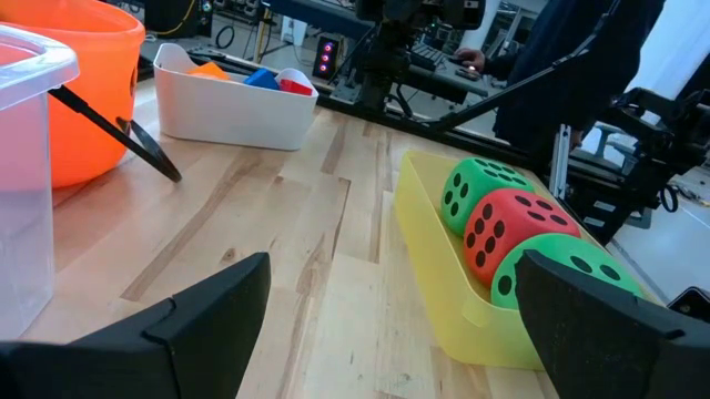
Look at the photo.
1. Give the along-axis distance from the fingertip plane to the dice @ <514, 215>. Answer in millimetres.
208 millimetres
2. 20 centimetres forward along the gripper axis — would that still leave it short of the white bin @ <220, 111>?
yes
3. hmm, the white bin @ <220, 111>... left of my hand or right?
left
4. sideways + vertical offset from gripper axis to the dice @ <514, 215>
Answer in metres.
right 0.132 metres; down 0.067 metres
